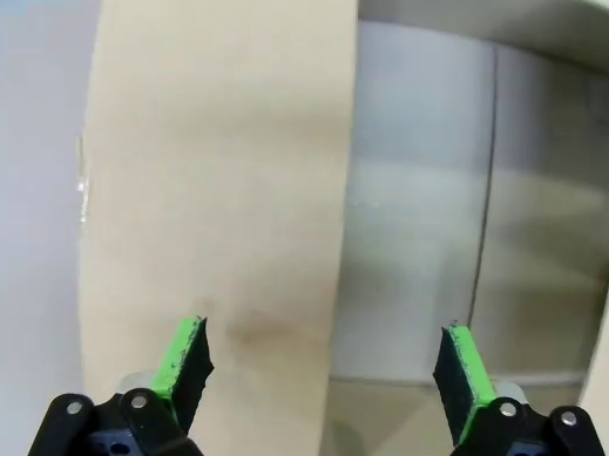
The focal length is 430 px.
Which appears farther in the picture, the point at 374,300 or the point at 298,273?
the point at 374,300

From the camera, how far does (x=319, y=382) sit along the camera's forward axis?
0.185 m

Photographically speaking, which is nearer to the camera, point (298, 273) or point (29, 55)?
point (298, 273)

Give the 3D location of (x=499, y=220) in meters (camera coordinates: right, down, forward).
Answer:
(0.135, -0.005, 0.275)

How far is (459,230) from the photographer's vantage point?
27.8 centimetres

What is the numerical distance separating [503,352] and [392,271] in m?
0.108

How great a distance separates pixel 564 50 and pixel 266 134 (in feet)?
0.752

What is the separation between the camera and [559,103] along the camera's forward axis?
0.264 m

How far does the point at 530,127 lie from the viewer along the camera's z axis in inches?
10.51

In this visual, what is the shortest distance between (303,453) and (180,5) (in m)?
0.218

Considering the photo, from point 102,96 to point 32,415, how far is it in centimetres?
31.4

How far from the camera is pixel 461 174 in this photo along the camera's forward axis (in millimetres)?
275

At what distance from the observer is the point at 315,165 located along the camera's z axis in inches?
6.82

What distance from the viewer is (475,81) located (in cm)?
26.8

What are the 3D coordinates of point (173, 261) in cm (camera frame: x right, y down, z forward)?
(-5.7, 1.5, 17.8)

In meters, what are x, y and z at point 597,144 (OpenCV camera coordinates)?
(0.222, -0.062, 0.264)

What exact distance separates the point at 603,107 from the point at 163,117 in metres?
0.307

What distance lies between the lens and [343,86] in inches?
6.66

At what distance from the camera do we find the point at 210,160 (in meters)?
0.173

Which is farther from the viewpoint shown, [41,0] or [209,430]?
[41,0]

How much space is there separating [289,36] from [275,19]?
0.034ft
